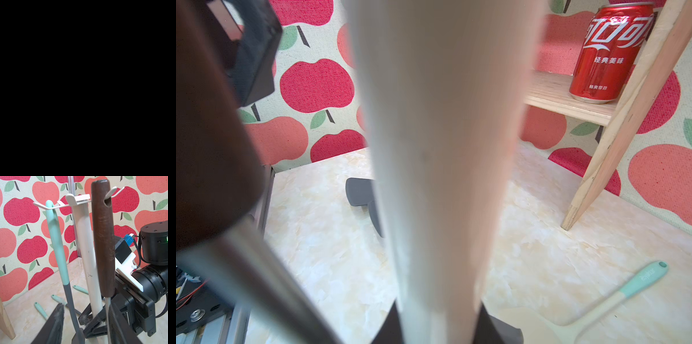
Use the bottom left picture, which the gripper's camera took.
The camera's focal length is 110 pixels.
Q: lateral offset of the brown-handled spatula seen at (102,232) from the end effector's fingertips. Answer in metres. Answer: 0.013 metres right
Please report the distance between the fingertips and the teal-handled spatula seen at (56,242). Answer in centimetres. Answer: 7.8 centimetres
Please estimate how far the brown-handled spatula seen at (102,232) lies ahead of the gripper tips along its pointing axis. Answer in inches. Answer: 1.2 inches
